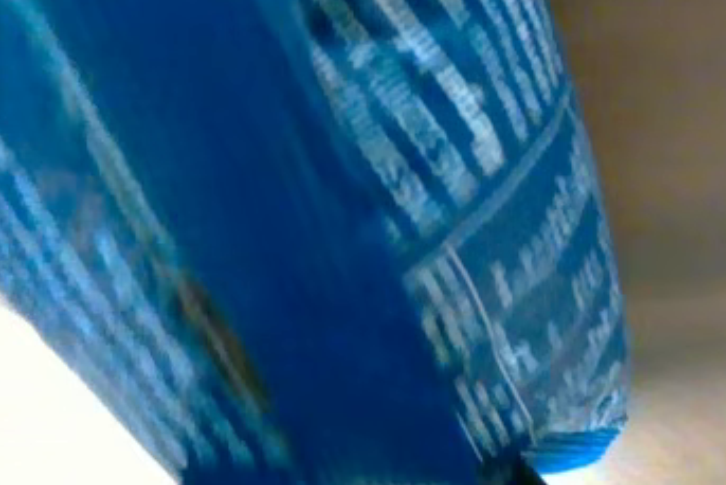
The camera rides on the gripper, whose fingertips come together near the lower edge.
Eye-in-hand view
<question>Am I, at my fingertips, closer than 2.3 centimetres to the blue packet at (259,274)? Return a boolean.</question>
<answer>false</answer>
